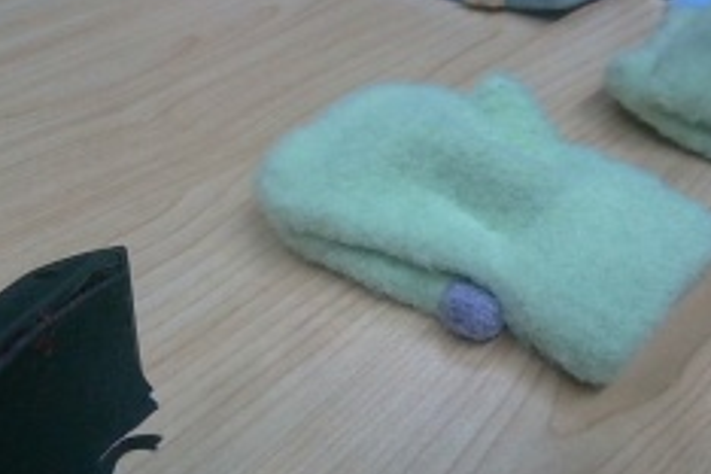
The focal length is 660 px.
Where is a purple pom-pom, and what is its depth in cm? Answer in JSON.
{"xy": [472, 317], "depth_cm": 15.4}
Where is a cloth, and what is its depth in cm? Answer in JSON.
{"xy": [426, 189], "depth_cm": 17.0}
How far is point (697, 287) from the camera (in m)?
0.17
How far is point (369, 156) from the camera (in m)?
0.17
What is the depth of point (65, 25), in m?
0.30
